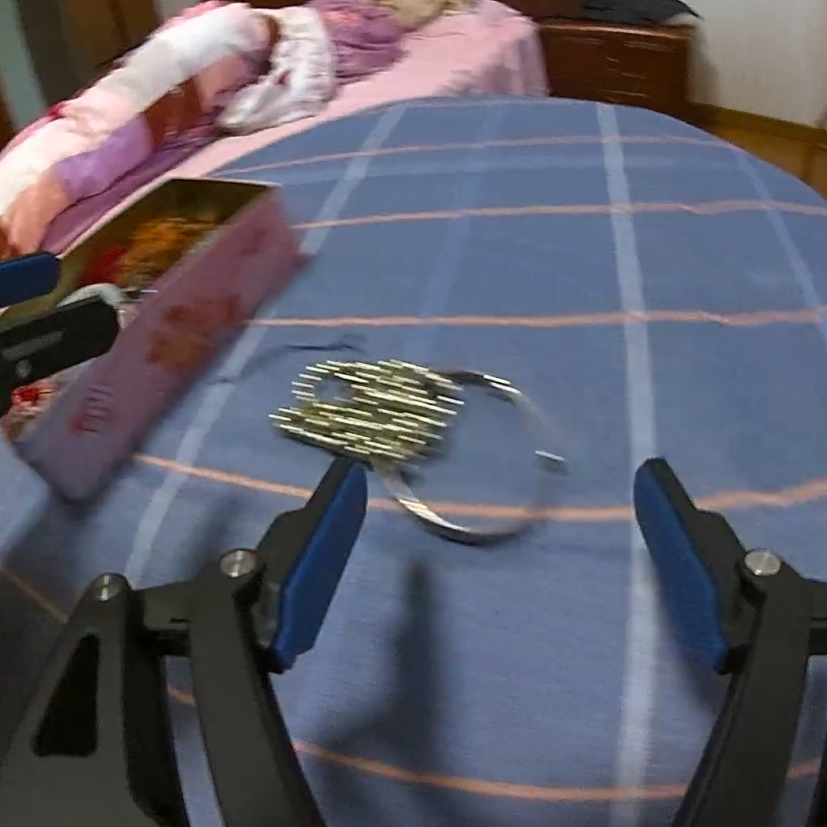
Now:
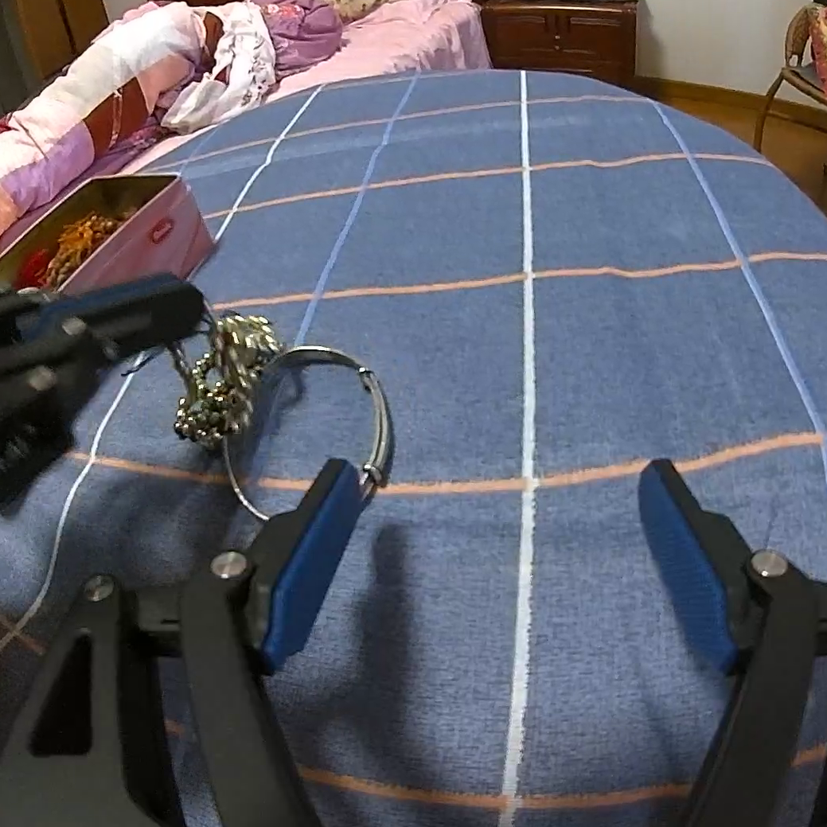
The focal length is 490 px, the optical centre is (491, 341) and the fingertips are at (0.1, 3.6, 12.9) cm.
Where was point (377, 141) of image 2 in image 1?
[466, 167]
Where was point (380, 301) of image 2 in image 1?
[486, 329]
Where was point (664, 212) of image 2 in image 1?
[750, 261]
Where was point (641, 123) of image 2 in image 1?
[725, 170]
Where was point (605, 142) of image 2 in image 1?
[692, 187]
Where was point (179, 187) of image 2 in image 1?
[272, 197]
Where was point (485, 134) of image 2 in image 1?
[576, 170]
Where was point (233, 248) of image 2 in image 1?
[326, 264]
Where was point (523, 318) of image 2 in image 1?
[623, 355]
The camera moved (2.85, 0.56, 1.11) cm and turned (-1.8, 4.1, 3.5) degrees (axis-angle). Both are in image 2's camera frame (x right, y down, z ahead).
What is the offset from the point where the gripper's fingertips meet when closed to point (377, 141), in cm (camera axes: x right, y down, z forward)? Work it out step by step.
Same point in image 1: (466, 167)
Lens distortion: too large to triangulate
Depth ≈ 30.0 cm
Right of the camera ≈ -7.6 cm
Down from the camera ≈ -13.3 cm
From the fingertips = (right, down, depth) - fingertips = (-7.6, -13.3, 30.0) - (0.1, 3.6, 12.9) = (-7.7, -16.9, 17.1) cm
Would the fingertips close on that exact spot? no
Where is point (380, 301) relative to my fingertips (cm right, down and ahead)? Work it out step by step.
Same point in image 1: (486, 329)
Lens distortion: small
With the camera's turn undone = (486, 329) rotated by (1.8, -4.1, -3.5) degrees = (450, 315)
Parallax in x = 450 - 380 = 70 px
Pixels from centre = 450 - 491 = -41 px
Depth = (focal length × move right - pixels from centre × move ahead) / parallax = (490 × 2.85 - (-41) × 1.11) / 70 = (1396.5 - (-45.51)) / 70 = 1442.01 / 70 = 20.6 cm
Right of the camera = (x - centre x) × depth / focal length = (380 - 491) × 20.6 / 490 = -4.7 cm
Down from the camera = (y - centre y) × depth / focal length = (301 - 341) × 20.6 / 490 = -1.7 cm
From the fingertips = (right, down, depth) - fingertips = (-4.7, -1.7, 20.6) - (0.1, 3.6, 12.9) = (-4.8, -5.3, 7.7) cm
Would the fingertips close on that exact spot? no
